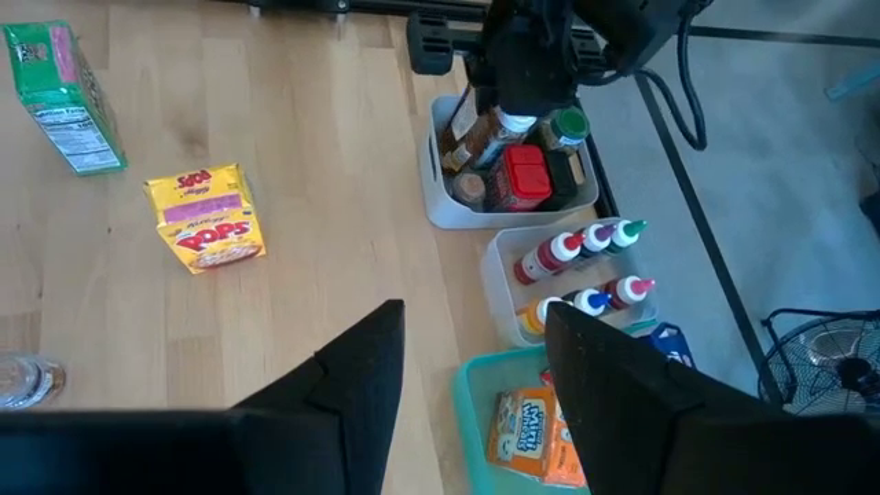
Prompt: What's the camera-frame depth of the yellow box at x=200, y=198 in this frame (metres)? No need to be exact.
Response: Roughly 0.34 metres from the viewpoint.

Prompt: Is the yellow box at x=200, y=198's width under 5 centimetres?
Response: No

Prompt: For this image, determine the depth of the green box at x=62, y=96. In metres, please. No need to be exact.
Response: 0.34 metres, roughly.

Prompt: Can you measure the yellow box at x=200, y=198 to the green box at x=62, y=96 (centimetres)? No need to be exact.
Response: Around 13 centimetres, point to point.

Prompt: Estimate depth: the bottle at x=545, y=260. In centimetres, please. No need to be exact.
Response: The depth is 48 centimetres.

